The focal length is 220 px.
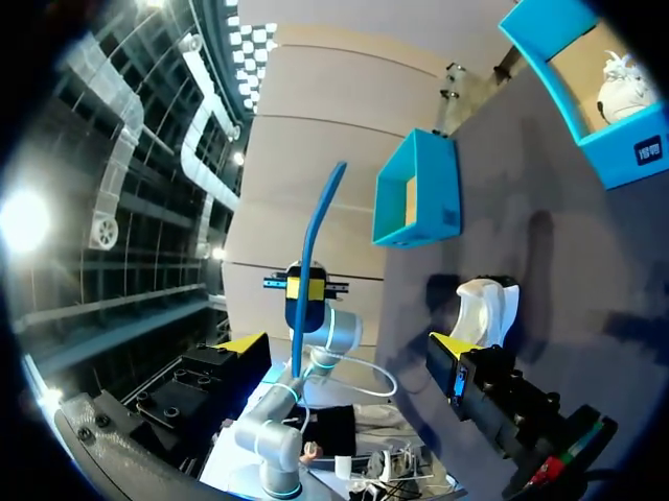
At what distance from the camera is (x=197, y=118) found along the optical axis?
346.3 centimetres

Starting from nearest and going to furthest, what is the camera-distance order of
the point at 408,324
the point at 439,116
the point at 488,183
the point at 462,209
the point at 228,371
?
the point at 228,371 < the point at 488,183 < the point at 462,209 < the point at 408,324 < the point at 439,116

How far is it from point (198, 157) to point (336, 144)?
4614 mm

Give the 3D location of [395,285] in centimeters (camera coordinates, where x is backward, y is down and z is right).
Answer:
(-93.7, 12.5, 20.0)

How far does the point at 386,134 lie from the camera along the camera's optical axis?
1.895 m

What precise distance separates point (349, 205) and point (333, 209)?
0.152 m

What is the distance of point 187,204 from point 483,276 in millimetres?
6306

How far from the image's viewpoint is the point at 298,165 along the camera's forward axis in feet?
6.103

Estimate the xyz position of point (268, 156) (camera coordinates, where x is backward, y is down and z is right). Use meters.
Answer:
(-1.790, -0.933, -0.754)

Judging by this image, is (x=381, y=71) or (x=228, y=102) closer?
(x=381, y=71)

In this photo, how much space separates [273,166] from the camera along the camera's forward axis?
71.80 inches

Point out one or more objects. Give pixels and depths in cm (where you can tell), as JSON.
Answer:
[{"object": "shoe", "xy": [485, 309], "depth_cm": 31.4}, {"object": "insole", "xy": [307, 247]}]

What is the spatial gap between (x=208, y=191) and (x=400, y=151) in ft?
19.114

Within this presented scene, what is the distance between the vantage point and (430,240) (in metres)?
0.649

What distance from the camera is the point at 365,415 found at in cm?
107.7

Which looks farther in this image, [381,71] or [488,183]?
[381,71]

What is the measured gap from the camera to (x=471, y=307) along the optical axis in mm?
361

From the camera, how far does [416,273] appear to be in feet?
2.509
